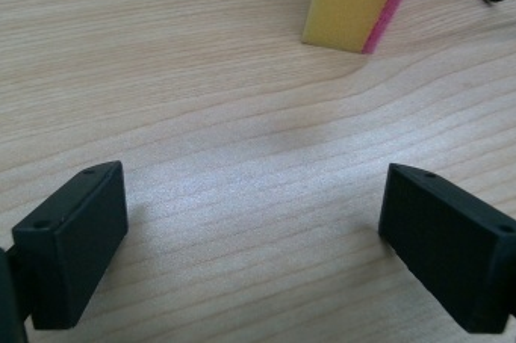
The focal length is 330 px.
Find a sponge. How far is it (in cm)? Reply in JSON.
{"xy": [354, 11], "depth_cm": 12.4}
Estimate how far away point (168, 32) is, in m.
0.144
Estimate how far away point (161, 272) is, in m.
0.097
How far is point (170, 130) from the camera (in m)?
0.121
